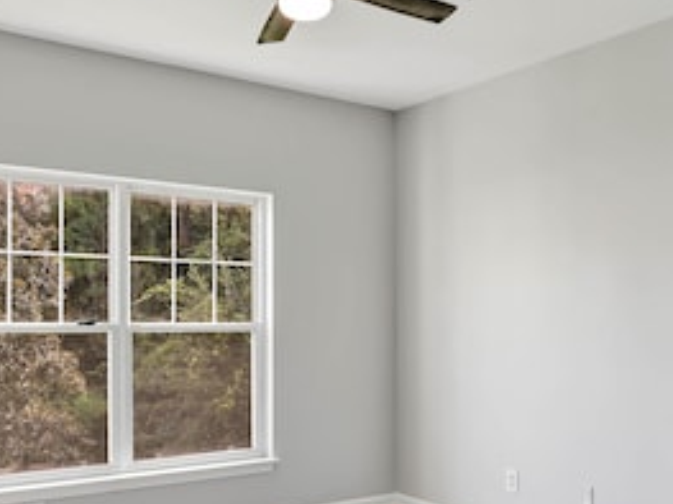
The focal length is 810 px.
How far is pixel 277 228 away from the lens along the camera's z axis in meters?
5.12

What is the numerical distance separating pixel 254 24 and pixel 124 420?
7.33 feet

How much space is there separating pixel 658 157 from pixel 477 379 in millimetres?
1711

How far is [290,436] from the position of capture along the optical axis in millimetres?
5041

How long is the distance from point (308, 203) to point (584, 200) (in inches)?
69.8

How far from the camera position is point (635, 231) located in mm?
4046

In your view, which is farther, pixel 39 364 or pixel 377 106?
pixel 377 106

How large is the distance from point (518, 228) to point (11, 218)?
278 centimetres

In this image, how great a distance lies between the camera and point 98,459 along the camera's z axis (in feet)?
14.4

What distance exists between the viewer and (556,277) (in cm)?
444

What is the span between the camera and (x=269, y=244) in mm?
5115

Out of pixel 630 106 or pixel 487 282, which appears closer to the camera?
pixel 630 106

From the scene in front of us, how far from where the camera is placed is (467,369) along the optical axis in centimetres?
499

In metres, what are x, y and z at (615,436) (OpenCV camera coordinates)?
(1.44, 0.95, 4.04)

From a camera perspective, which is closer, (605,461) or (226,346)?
(605,461)

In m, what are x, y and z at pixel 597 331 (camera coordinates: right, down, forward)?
(1.37, 0.43, 4.19)

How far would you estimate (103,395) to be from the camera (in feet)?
14.6

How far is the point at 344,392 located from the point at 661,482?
2.16 metres

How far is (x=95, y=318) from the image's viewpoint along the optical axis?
446 cm

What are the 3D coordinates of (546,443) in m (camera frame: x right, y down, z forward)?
(1.18, 1.08, 4.41)

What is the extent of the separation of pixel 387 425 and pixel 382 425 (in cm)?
5
